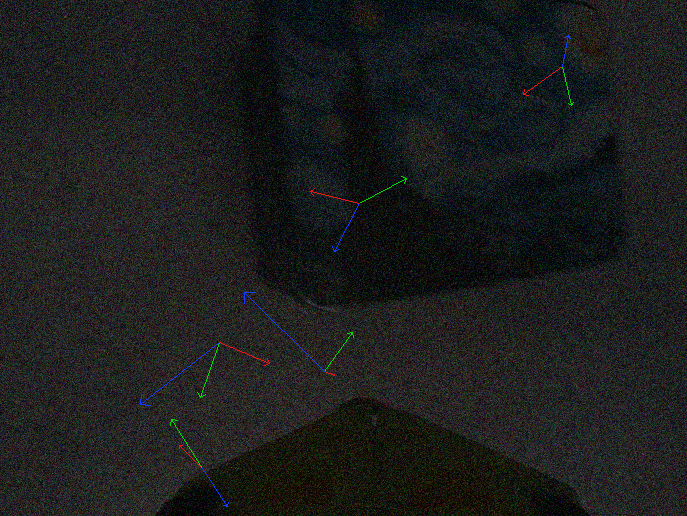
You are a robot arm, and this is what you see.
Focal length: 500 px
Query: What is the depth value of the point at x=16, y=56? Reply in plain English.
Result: From the viewpoint of this photo, the point at x=16, y=56 is 21.7 cm away.
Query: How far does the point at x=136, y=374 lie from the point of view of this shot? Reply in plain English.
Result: The z-distance from the camera to the point at x=136, y=374 is 23.4 cm.
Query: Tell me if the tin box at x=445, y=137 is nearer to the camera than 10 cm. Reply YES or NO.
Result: NO
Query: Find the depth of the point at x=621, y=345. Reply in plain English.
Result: The picture puts the point at x=621, y=345 at a depth of 34.5 cm.
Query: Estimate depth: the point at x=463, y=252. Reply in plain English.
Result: The depth of the point at x=463, y=252 is 20.9 cm.
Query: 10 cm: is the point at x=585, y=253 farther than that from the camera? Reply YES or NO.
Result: YES
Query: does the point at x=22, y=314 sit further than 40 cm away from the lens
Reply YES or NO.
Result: NO
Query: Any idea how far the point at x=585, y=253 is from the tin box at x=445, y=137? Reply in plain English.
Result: Measured point to point, the point at x=585, y=253 and the tin box at x=445, y=137 are 9.2 cm apart.
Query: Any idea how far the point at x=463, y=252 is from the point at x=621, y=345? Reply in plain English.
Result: The straight-line distance between the point at x=463, y=252 and the point at x=621, y=345 is 21.0 cm.
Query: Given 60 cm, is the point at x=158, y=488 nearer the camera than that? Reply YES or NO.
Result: YES
